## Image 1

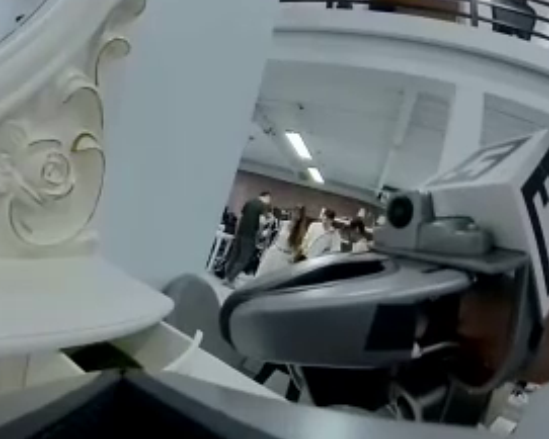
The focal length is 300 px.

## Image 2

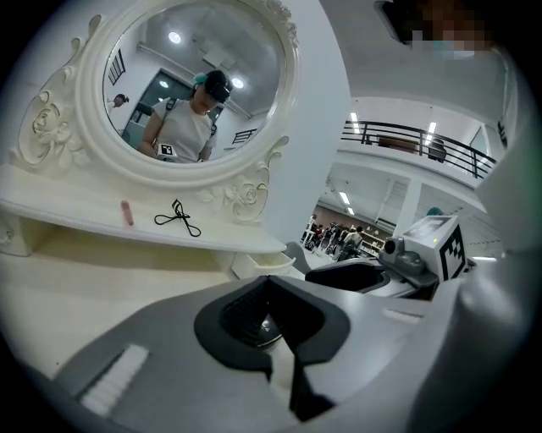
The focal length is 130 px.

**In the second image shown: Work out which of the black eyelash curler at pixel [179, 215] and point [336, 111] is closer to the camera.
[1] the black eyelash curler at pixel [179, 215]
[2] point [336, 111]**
1

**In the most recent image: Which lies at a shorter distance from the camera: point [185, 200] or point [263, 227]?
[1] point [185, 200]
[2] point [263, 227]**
1

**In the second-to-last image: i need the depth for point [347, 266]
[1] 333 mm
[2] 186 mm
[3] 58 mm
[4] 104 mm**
2

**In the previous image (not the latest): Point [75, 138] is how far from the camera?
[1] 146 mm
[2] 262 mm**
2

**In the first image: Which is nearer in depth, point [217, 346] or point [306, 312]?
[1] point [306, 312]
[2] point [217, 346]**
1

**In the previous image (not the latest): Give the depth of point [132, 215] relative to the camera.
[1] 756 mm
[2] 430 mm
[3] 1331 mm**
2

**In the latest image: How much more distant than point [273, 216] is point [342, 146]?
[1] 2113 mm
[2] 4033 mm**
1

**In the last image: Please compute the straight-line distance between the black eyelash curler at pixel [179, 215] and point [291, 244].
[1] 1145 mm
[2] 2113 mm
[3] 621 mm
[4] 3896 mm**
3

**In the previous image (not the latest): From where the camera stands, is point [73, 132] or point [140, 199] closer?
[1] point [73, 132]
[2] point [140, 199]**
1

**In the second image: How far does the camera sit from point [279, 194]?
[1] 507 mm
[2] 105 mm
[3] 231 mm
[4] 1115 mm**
1

